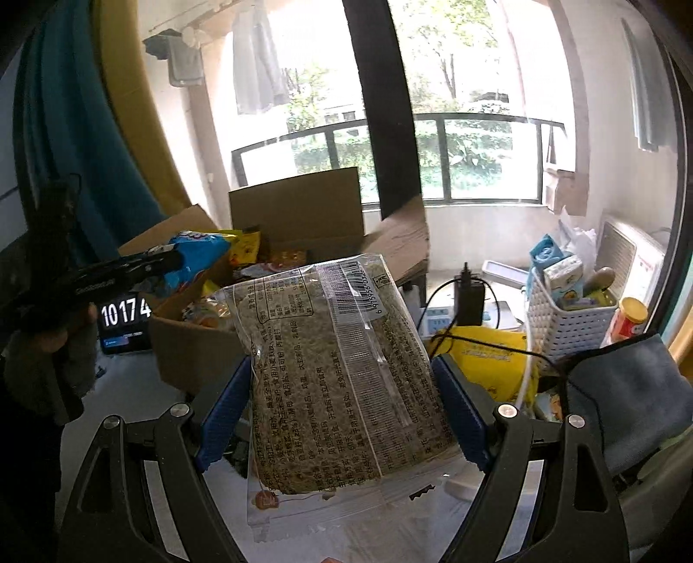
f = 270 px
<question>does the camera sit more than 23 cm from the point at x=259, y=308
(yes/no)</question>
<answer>No</answer>
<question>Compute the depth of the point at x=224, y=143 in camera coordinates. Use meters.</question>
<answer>1.642 m</answer>
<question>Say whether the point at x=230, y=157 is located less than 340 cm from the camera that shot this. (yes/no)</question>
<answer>Yes</answer>
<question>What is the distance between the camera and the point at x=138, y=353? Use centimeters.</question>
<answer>43.9 cm</answer>
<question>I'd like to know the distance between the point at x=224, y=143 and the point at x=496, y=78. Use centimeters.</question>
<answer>205.5 cm</answer>
